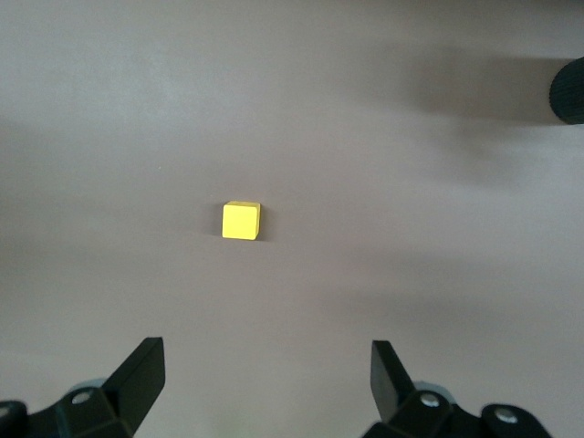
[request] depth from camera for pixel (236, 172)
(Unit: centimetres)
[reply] roughly 55.4 centimetres
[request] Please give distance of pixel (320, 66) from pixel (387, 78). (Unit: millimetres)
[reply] roughly 101 millimetres
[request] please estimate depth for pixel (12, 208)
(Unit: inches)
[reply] roughly 22.3 inches
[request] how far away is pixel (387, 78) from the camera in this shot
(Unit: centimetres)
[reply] roughly 52.6 centimetres
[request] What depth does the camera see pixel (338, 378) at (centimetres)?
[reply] roughly 61.6 centimetres
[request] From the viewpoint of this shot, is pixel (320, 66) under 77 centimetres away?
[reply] yes
